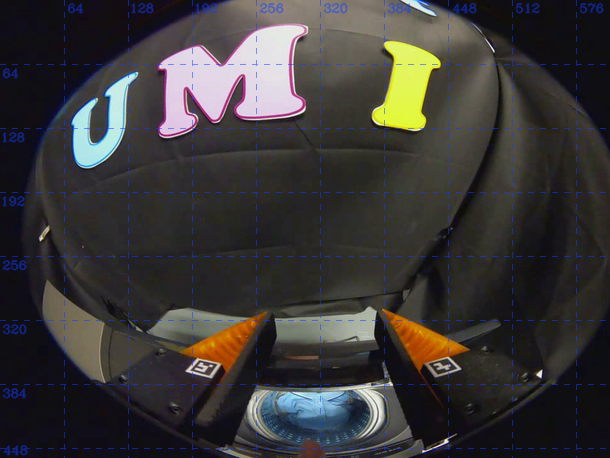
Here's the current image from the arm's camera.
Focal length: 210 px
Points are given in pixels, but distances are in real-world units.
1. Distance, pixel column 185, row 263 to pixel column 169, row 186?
Close to 13.9 inches.
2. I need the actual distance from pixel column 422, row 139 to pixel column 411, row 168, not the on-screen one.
Close to 4.4 inches.
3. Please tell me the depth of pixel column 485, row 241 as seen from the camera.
Roughly 21.1 inches from the viewpoint.
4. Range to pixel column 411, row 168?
The camera is 21.4 inches from pixel column 411, row 168.
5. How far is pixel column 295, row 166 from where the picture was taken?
Roughly 20.8 inches from the viewpoint.
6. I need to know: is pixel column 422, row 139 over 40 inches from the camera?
no
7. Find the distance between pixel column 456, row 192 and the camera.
Somewhere near 23.7 inches.
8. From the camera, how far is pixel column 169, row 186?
20.8 inches or so.
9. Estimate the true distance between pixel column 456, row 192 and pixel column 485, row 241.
Around 9.3 inches, point to point.
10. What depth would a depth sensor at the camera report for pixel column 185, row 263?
About 28.1 inches from the camera.
